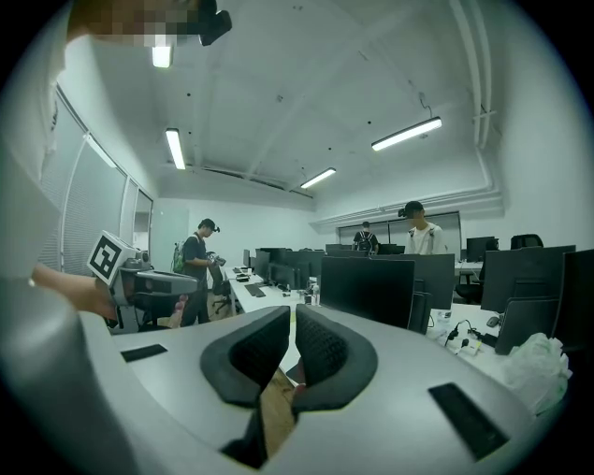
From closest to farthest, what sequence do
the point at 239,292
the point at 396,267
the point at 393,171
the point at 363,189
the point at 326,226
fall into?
the point at 396,267, the point at 239,292, the point at 393,171, the point at 363,189, the point at 326,226

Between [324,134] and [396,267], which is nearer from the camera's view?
[396,267]

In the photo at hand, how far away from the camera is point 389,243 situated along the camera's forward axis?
132.13 inches

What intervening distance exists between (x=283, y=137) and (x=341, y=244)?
323.0 centimetres

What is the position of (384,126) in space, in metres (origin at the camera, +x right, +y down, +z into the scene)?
(1.660, -2.078, 1.981)

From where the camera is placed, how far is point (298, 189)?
4858 millimetres

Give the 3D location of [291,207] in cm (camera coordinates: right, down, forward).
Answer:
(-18.7, -101.4, 462.2)

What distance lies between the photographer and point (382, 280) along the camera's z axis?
56.7 centimetres

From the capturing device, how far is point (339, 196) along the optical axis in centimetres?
422.5

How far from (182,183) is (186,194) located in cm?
31.7

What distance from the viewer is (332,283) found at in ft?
2.63

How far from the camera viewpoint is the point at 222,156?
301.5 cm

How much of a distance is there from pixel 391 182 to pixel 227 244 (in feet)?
14.20

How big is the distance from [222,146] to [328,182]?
3.25 metres

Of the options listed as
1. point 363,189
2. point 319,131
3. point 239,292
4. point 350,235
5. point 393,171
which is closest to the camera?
point 239,292

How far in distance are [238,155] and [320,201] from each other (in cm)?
305.9

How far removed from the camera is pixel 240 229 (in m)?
3.65

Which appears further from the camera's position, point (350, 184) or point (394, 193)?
point (350, 184)

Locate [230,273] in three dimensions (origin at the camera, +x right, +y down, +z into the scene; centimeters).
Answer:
(-116.0, 63.4, 229.8)

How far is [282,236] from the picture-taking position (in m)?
4.32

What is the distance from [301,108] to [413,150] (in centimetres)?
256.7

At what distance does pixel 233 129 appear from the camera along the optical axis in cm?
222.7

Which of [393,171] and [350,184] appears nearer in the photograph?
[393,171]
